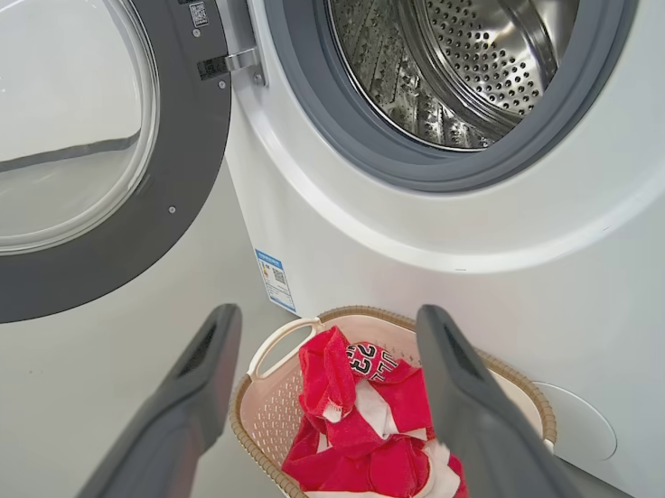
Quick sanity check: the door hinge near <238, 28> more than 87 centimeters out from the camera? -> nope
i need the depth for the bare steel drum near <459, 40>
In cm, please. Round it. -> 74 centimeters
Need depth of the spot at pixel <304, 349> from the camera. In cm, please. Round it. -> 50 centimeters
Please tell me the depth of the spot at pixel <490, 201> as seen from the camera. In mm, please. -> 410 millimeters
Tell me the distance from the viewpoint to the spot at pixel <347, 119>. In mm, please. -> 512 millimeters
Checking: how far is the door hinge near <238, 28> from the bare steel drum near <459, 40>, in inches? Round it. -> 16 inches
